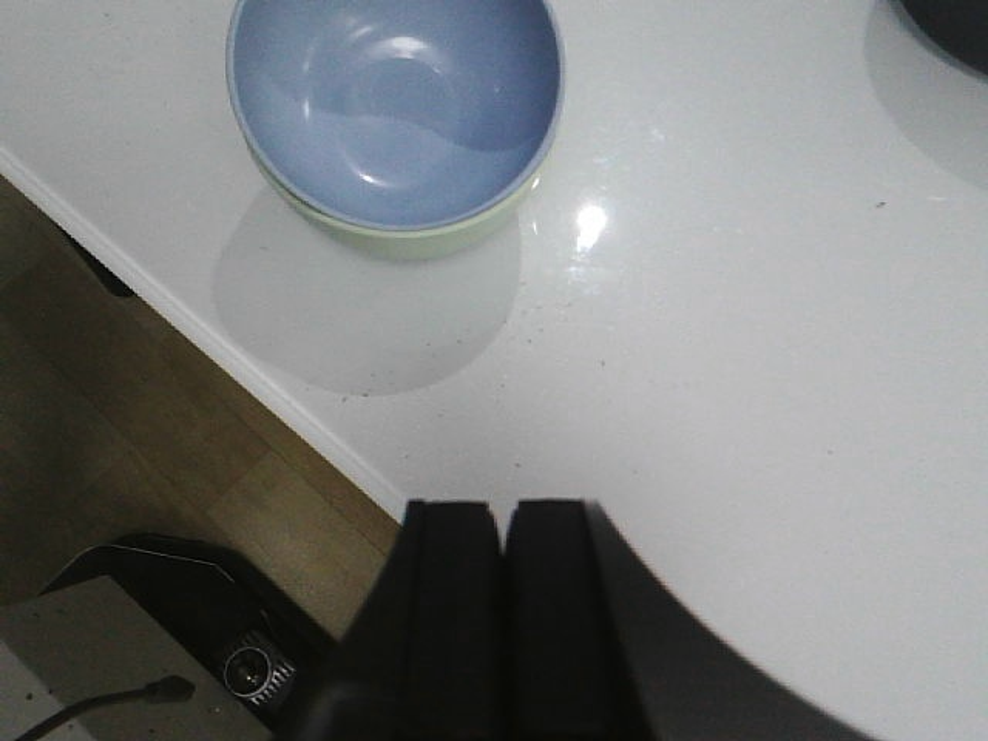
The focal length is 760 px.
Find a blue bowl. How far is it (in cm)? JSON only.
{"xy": [395, 115], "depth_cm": 36.5}
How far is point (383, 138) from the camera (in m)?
0.363
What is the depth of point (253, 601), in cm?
100.2
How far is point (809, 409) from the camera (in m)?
0.341
